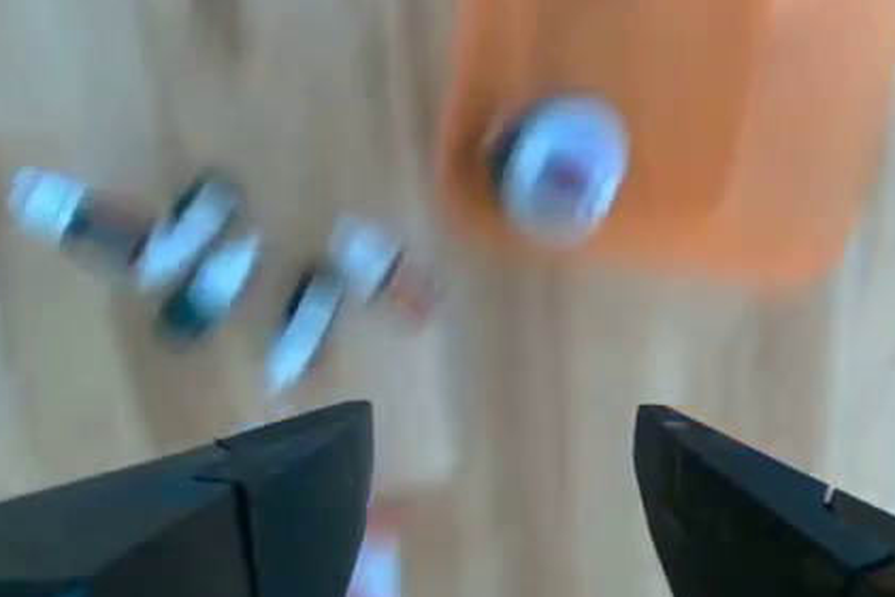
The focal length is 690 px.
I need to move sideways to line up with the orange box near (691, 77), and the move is 7.7 cm right.
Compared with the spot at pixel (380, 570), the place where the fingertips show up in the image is higher.
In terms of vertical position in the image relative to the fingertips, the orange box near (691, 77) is further up.
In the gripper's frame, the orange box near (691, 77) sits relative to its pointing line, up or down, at 4.8 cm up.
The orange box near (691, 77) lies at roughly 24.9 cm from the camera.
